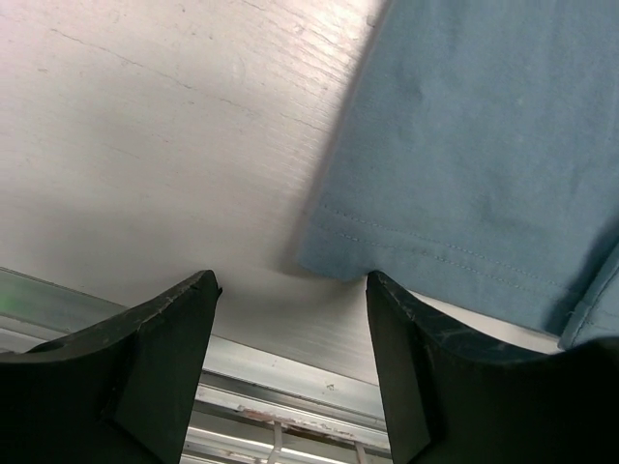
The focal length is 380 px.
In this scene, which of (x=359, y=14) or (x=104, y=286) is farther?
(x=104, y=286)

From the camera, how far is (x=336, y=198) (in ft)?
0.466

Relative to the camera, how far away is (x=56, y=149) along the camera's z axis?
0.422 feet

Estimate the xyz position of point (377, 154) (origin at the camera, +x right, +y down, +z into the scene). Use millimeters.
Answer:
(27, -30, 138)

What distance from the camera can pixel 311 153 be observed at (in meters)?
0.138

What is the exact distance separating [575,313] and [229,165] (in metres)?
0.154

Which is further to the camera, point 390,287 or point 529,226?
point 529,226

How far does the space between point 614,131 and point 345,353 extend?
138 mm

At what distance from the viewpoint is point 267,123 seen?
0.133 metres

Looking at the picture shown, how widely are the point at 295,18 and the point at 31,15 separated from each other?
0.081 meters

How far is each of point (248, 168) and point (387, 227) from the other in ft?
0.189

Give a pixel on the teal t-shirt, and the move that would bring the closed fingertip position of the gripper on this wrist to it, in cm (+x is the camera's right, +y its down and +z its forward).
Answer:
(464,145), offset (6.6, -5.0, -0.9)

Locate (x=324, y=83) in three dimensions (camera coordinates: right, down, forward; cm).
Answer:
(0.8, -5.2, 13.0)

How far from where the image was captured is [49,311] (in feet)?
0.489

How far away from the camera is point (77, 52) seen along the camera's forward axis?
120 millimetres

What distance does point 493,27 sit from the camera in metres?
0.128

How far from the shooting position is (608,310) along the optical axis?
15.4 cm
